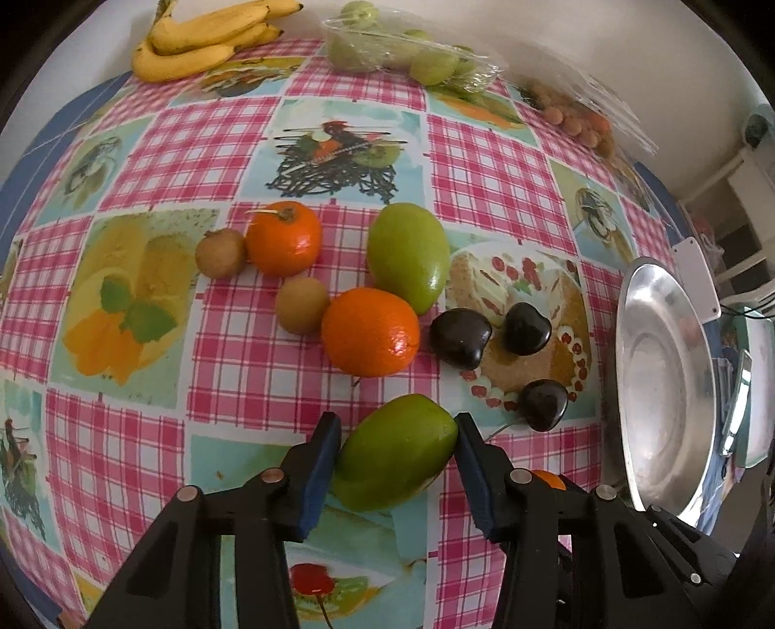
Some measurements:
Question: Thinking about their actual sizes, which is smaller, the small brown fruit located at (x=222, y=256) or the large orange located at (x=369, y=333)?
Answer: small brown fruit

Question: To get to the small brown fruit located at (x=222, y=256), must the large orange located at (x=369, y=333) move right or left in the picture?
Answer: left

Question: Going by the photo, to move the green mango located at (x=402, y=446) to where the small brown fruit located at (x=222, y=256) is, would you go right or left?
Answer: left

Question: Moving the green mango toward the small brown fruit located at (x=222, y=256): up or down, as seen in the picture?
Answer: up

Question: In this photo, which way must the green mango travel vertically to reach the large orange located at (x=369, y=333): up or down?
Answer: up

